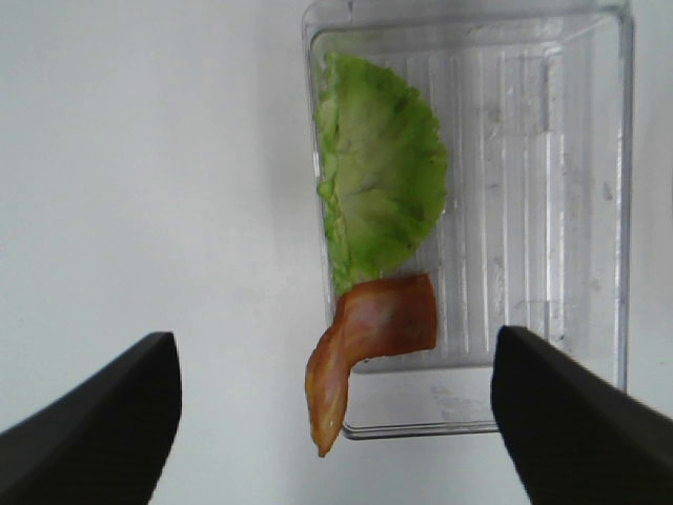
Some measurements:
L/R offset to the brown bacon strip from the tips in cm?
Right: 2.1 centimeters
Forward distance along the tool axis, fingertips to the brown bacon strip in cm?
14.1 centimeters
